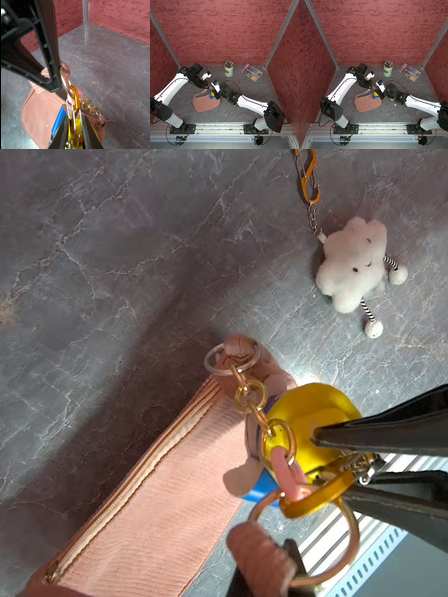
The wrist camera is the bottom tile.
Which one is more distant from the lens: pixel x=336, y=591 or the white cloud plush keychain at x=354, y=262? In terms of distance to the camera, between pixel x=336, y=591 and the white cloud plush keychain at x=354, y=262 the larger belongs to pixel x=336, y=591.
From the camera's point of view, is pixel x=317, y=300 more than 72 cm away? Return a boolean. false
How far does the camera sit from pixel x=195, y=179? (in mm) Pixel x=195, y=179 is at a depth of 281 mm.
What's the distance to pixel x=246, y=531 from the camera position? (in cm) The depth of pixel x=246, y=531 is 8.1 cm.
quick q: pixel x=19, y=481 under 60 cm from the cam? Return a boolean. true
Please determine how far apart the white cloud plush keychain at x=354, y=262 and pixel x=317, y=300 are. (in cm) Going straight from the white cloud plush keychain at x=354, y=262 to pixel x=317, y=300 covers 5.4 cm.
